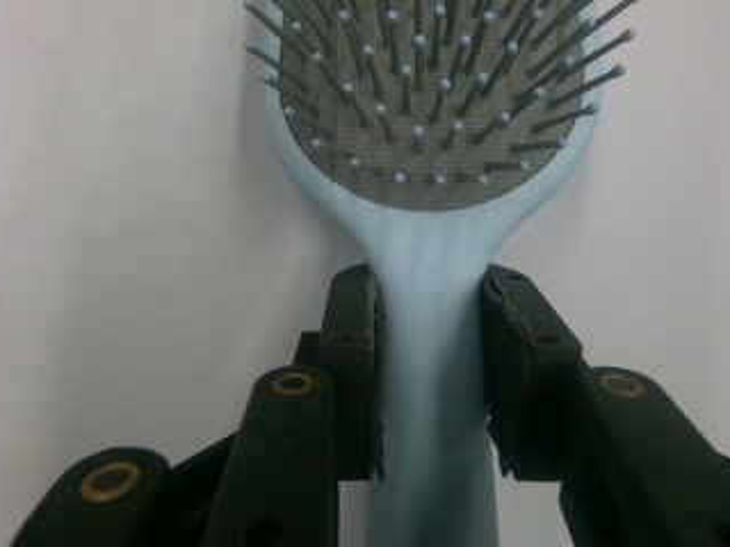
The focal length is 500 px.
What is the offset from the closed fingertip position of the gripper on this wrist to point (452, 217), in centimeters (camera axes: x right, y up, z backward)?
(0.2, 1.7, 2.7)

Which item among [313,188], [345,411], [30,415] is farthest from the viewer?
[30,415]

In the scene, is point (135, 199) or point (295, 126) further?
point (135, 199)

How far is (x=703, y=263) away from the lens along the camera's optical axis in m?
0.126

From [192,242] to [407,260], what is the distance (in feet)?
0.209

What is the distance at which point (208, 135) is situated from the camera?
0.129 m

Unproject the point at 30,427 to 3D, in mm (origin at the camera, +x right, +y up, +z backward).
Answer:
(-79, -36, -119)

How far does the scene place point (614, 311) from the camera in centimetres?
12.4

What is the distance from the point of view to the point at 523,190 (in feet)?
0.283

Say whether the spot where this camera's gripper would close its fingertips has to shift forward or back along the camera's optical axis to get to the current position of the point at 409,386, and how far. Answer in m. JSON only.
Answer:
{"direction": "back", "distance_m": 0.031}

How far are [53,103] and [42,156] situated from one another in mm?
14

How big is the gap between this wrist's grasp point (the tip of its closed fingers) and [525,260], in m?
0.032

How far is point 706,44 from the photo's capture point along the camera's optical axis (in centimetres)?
13.5

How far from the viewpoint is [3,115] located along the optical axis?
129 millimetres

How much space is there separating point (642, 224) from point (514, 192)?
0.203 feet

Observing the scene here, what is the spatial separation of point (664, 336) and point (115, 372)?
137 mm

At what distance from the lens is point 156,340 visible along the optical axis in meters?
0.122

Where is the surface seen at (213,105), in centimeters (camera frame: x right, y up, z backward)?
(-3.9, 4.4, -13.0)

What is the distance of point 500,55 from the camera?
0.282ft

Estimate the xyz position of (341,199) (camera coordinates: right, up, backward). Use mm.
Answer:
(-4, 13, -88)

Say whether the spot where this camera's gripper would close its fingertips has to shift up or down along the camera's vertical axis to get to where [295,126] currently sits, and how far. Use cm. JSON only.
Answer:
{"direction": "up", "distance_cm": 3.4}

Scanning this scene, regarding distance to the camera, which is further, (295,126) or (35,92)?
(35,92)

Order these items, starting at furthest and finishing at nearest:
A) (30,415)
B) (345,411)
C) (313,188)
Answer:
(30,415), (313,188), (345,411)

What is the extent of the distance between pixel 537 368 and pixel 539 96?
44mm

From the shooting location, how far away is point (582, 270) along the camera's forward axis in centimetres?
12.5

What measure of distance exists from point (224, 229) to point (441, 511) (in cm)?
8.3

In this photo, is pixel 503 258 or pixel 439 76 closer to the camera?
pixel 439 76
